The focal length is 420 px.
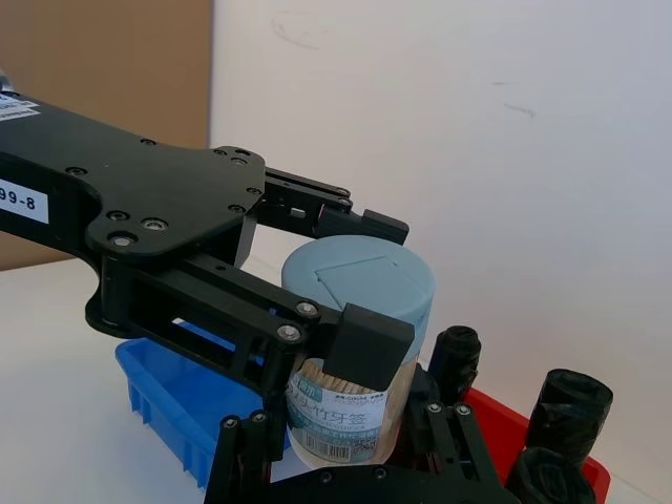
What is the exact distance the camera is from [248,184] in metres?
0.14

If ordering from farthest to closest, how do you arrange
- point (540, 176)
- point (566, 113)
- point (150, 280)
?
point (540, 176) → point (566, 113) → point (150, 280)

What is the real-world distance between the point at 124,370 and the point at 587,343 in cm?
47.2

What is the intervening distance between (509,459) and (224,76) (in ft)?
2.41

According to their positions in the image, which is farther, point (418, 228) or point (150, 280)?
point (418, 228)

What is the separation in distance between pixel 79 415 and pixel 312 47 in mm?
551

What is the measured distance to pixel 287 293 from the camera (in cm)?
11.4

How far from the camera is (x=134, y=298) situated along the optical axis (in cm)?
9.6

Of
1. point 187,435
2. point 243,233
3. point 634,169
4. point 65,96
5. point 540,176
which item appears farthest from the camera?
point 65,96

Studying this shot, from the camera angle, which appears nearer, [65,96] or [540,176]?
[540,176]

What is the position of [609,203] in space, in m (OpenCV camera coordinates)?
(0.266, -0.048, 0.396)

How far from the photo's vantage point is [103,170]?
0.379 ft

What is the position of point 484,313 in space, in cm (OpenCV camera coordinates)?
(18.5, 7.5, 50.9)

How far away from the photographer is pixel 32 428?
0.40 meters

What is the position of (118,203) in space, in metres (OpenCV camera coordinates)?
(-0.054, -0.012, 0.103)

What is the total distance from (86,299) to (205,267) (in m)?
0.59

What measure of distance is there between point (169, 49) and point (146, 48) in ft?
0.13

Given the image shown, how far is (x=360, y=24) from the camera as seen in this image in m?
0.54

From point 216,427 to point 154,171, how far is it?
1.233ft

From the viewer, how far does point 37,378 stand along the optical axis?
0.45 meters

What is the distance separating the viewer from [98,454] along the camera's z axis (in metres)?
0.38

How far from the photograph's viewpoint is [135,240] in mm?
95
